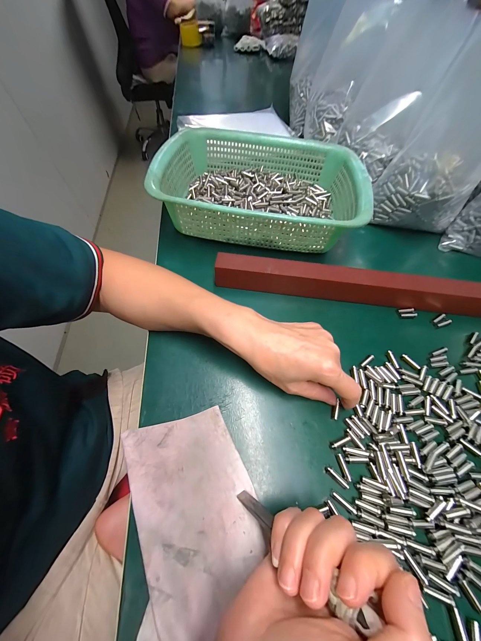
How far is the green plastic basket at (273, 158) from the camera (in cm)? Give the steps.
Edges: (144, 178), (372, 206)
Physical span ≈ 35.3 cm
Span in pixels = √((372 − 144)² + (206 − 178)²) = 230 px
Focal length ≈ 220 px
Depth = focal length × physical span ÷ span in pixels = 220 × 35.3 ÷ 230 = 33.8 cm
